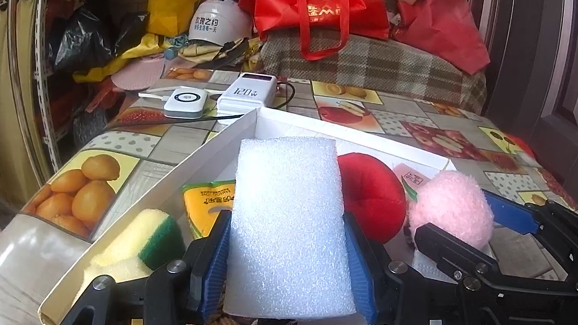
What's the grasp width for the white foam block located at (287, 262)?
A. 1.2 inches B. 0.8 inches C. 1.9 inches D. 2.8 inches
C. 1.9 inches
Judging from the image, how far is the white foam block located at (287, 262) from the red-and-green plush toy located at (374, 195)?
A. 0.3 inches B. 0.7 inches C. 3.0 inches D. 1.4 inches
C. 3.0 inches
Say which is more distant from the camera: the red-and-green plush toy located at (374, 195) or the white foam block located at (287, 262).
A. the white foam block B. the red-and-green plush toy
B. the red-and-green plush toy
